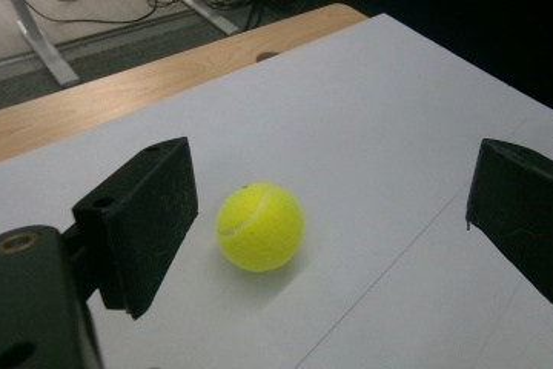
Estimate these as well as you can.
| width (the yellow-green tennis ball) (meters) | 0.060 |
